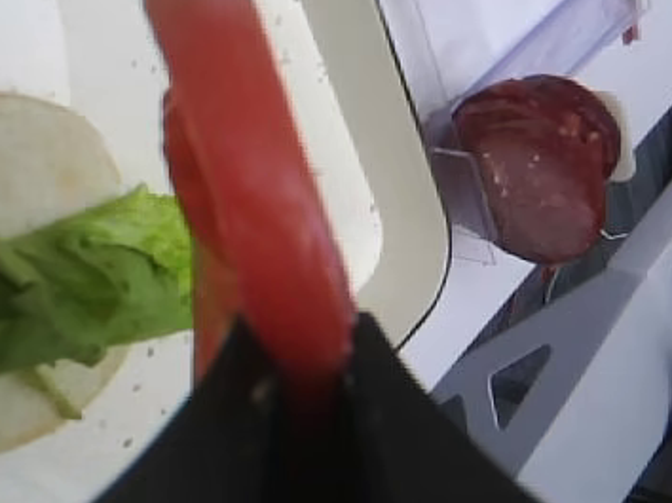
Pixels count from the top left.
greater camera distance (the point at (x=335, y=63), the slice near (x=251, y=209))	The point at (x=335, y=63).
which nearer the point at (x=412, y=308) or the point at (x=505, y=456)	The point at (x=412, y=308).
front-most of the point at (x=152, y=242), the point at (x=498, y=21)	The point at (x=152, y=242).
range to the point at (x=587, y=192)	306 mm.
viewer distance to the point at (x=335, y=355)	103 mm.
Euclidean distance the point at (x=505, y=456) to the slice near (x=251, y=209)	469 mm.
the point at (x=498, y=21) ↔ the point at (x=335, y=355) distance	295 mm.
